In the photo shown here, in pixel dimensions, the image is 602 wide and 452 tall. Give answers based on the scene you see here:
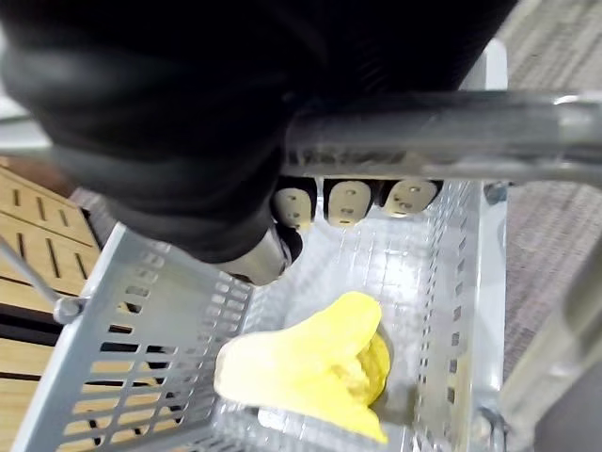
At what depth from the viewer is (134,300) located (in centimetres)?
24.9

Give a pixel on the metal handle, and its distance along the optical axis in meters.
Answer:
[443,131], 0.054 meters

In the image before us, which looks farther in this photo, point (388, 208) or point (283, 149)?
point (388, 208)

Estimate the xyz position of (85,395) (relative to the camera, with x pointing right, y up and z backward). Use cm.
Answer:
(-16.2, -12.3, -21.9)

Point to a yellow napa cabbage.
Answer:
[310, 368]

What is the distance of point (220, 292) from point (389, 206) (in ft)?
0.930

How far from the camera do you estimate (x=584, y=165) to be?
0.048 m

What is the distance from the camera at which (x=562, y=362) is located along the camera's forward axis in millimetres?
77

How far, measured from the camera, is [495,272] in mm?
150

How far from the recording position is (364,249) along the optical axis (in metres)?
0.371

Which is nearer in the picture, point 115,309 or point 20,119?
point 20,119

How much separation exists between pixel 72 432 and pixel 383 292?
318mm

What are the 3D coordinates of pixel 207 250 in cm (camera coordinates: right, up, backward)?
(-2.4, -0.4, -7.9)

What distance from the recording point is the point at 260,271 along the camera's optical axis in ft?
0.328

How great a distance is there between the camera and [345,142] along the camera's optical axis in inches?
2.40

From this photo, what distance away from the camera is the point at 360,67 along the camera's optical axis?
2.39 inches

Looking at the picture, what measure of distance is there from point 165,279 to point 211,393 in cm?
15.7

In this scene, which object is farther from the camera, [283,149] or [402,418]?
[402,418]

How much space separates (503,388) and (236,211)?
0.130 metres
